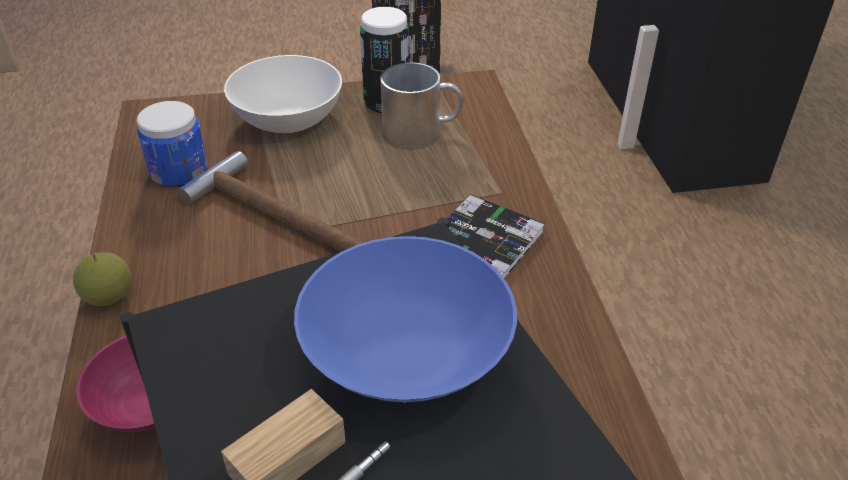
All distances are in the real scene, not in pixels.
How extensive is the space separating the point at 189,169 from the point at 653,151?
1804 mm

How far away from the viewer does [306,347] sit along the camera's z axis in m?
0.612

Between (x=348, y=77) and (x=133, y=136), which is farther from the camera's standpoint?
(x=348, y=77)

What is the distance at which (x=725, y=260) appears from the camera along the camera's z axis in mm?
2250

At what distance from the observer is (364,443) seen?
598 mm

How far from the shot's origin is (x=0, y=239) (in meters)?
2.311

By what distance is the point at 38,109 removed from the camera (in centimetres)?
283.1

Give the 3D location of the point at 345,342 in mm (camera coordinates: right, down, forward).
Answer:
(-65, 85, 664)

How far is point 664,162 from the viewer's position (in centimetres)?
250.6

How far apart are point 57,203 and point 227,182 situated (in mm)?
1559

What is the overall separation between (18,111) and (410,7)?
1430 millimetres

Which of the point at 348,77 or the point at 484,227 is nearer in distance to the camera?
the point at 484,227

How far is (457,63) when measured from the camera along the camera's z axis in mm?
3082

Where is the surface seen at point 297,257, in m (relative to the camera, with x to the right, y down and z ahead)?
(-0.165, 0.023, 1.042)

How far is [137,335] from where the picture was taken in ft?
2.224

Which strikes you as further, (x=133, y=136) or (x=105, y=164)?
(x=105, y=164)

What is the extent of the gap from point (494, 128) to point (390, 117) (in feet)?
0.581
